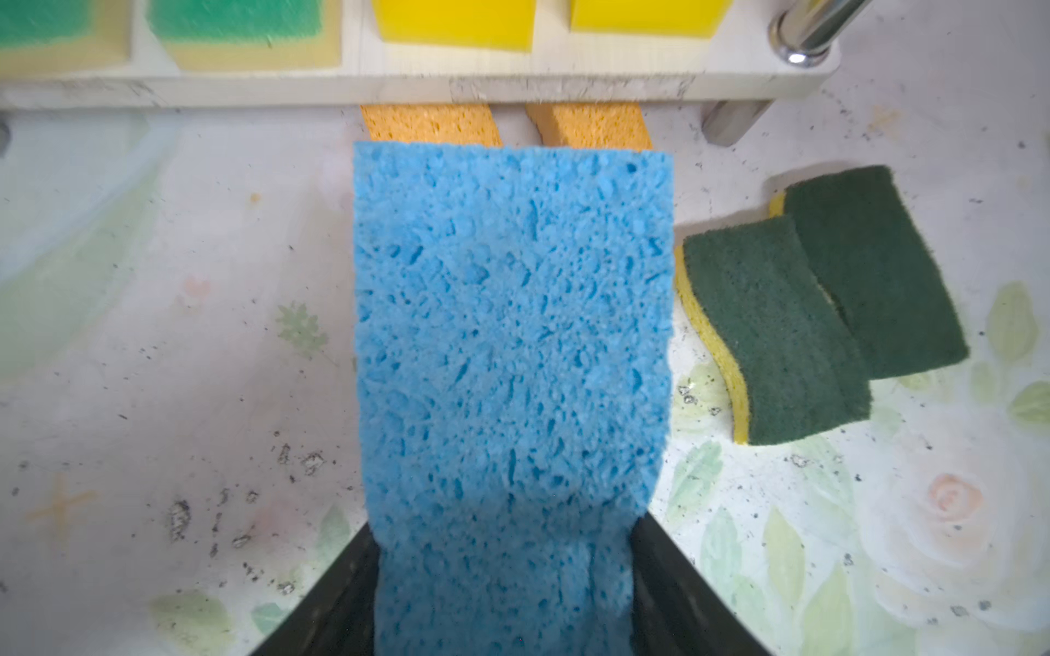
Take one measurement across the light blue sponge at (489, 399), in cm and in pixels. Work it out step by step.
Actual size: about 7.1 cm
Endpoints: (357, 399), (670, 399)
Size in pixels = 670 - 357 = 313 px
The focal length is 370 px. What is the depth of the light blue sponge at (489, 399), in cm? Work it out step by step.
Distance from the camera = focal length * actual size / size in pixels = 370 * 7.1 / 313 = 8.4 cm
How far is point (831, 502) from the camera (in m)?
0.203
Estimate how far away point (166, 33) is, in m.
0.150
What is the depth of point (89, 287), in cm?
21.2
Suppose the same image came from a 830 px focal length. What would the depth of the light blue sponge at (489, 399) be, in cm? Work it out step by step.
Distance from the camera = focal length * actual size / size in pixels = 830 * 7.1 / 313 = 18.8 cm
